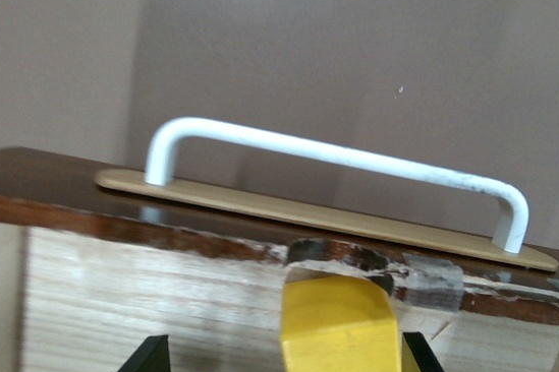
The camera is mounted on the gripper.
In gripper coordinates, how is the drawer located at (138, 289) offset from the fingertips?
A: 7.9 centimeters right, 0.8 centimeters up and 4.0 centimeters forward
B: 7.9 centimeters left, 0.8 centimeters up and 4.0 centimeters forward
B
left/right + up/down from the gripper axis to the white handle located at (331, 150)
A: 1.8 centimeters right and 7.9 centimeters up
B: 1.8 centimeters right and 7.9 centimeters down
A
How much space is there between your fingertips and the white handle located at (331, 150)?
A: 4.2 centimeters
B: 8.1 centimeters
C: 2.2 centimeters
B
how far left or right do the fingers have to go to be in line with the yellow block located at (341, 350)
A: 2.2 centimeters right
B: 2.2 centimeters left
A
